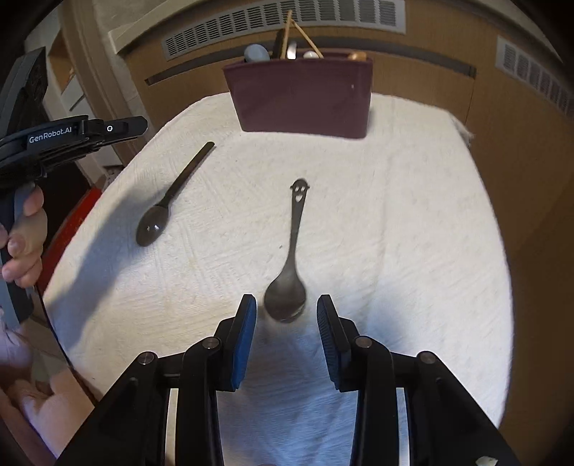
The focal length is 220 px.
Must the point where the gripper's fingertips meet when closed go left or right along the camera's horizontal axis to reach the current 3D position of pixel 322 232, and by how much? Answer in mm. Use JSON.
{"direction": "right", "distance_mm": 27}

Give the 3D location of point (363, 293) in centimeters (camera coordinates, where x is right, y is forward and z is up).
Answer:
(5.2, 13.8, -3.4)

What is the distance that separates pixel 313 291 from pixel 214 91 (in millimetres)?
582

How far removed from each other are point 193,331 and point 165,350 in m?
0.029

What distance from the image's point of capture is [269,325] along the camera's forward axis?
0.135m

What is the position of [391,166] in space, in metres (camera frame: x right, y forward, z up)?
(0.113, 0.207, 0.082)

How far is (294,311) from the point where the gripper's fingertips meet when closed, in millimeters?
13

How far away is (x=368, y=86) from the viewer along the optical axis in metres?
0.184

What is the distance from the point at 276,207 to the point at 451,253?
0.156 metres

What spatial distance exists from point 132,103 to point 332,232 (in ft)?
2.629

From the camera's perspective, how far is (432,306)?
0.124m

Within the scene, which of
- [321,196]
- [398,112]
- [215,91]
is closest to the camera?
[321,196]

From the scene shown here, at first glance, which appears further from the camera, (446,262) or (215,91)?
(215,91)

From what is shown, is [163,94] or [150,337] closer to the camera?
[150,337]

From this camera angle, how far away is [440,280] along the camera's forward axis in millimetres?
132

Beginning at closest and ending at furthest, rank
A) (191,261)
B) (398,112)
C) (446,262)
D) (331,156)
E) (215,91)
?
1. (446,262)
2. (191,261)
3. (331,156)
4. (398,112)
5. (215,91)

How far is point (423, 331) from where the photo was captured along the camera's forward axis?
0.116 metres

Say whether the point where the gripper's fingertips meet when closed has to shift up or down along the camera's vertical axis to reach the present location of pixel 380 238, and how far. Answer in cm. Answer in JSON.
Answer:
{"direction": "up", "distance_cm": 4.0}

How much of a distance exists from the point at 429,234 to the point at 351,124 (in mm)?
159

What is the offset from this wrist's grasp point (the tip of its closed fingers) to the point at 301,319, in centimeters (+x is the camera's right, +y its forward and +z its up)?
(0.9, 0.6, -1.2)

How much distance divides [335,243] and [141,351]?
0.577 feet

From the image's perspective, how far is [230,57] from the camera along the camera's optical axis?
37.6cm

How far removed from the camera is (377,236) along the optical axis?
0.531 feet

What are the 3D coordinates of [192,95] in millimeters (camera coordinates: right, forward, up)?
(-270, 491, 426)

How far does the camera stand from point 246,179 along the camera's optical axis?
0.223 m

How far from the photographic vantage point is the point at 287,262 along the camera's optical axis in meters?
0.160

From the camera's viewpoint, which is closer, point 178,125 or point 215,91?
point 178,125
